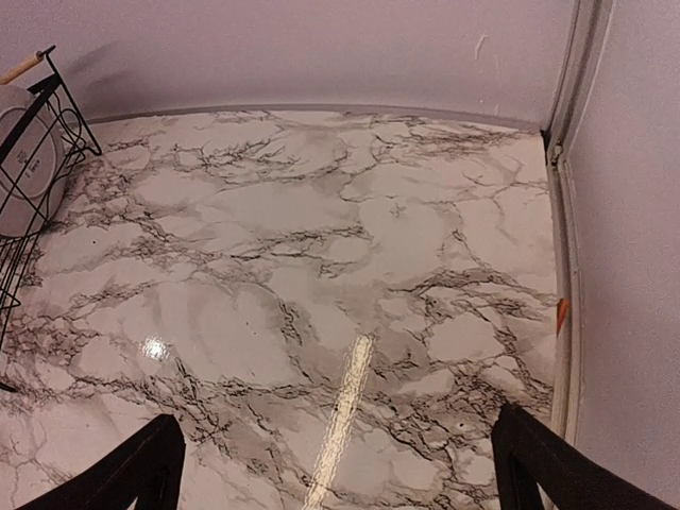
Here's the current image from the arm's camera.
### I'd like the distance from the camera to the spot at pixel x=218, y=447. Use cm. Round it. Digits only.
24

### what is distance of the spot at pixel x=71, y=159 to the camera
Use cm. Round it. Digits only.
52

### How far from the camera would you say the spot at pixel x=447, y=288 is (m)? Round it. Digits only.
0.28

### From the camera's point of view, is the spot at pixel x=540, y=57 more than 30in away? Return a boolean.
False

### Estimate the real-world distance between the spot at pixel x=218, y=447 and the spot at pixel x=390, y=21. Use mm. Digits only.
440

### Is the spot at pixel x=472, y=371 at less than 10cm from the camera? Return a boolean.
False

